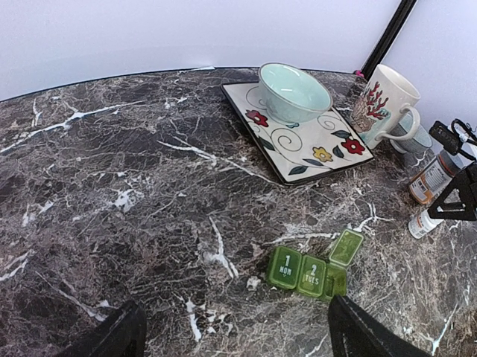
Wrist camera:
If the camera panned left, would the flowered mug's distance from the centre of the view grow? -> Yes.
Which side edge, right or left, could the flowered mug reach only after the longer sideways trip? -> Left.
